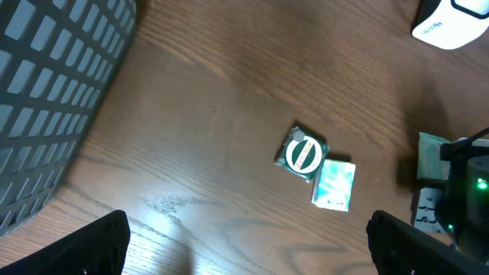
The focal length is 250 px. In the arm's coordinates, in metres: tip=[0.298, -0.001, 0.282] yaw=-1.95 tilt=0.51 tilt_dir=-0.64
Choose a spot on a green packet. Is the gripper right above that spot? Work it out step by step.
Green packet: at (302, 151)
Spot straight below the gripper: (218, 166)
Error right in the image ≈ 0.125 m
Error up in the image ≈ 0.024 m
Image right, in the arm's axes = (cos(yaw), sin(yaw)) = (cos(-1.95), sin(-1.95)) = (-0.370, -0.929)
Image up, in the arm's axes = (-sin(yaw), cos(yaw)) = (0.929, -0.370)
Move = error right × image right + error up × image up = 0.125 × (-0.370, -0.929) + 0.024 × (0.929, -0.370) = (-0.024, -0.125) m
New position = tip + move = (0.298, -0.001) + (-0.024, -0.125) = (0.274, -0.126) m
Distance to move = √((-0.024)² + (-0.125)²) = 0.127 m
Lined up (within 0.02 m)? 0.127 ≥ 0.02, so no
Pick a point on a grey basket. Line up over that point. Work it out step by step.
Grey basket: at (66, 37)
Spot straight below the gripper: (218, 166)
Error right in the image ≈ -0.138 m
Error up in the image ≈ 0.124 m
Image right, in the arm's axes = (cos(yaw), sin(yaw)) = (cos(-1.95), sin(-1.95)) = (-0.370, -0.929)
Image up, in the arm's axes = (-sin(yaw), cos(yaw)) = (0.929, -0.370)
Move = error right × image right + error up × image up = -0.138 × (-0.370, -0.929) + 0.124 × (0.929, -0.370) = (0.166, 0.082) m
New position = tip + move = (0.298, -0.001) + (0.166, 0.082) = (0.464, 0.081) m
Distance to move = √(0.166² + 0.082²) = 0.185 m
Lined up already (within 0.02 m)? 0.185 ≥ 0.02, so no
